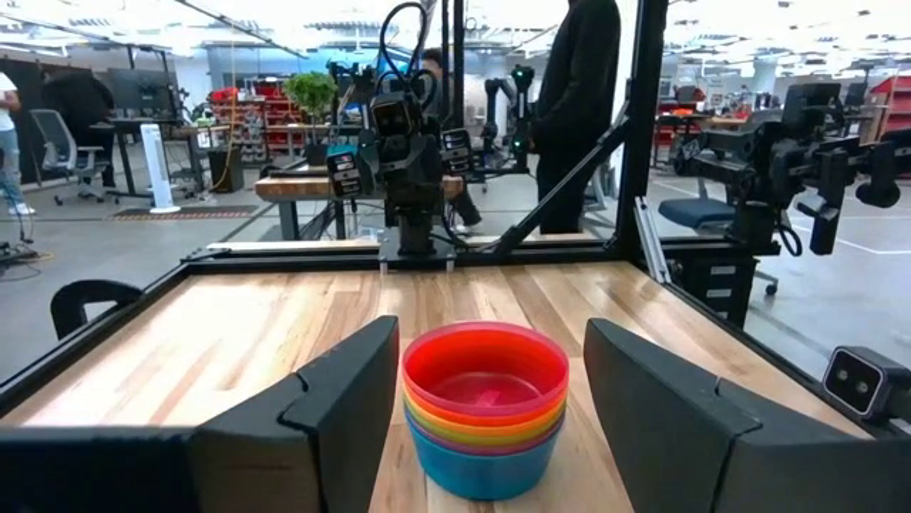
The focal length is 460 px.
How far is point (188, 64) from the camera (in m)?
4.778
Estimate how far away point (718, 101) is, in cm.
459.0
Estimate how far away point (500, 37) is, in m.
4.304
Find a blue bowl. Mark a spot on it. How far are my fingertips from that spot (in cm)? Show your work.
Where the fingertips would meet: at (501, 341), depth: about 11.0 cm
Blue bowl: at (486, 478), depth: about 30.2 cm
Forward = object depth - fingertip depth = 30.2 - 11.0 = 19.2 cm
Right of the fingertips: about 0.8 cm
Down from the fingertips: about 12.4 cm
Straight-line distance = sqrt(forward^2 + right^2 + down^2) = sqrt(19.2^2 + 0.8^2 + 12.4^2) = 22.9 cm
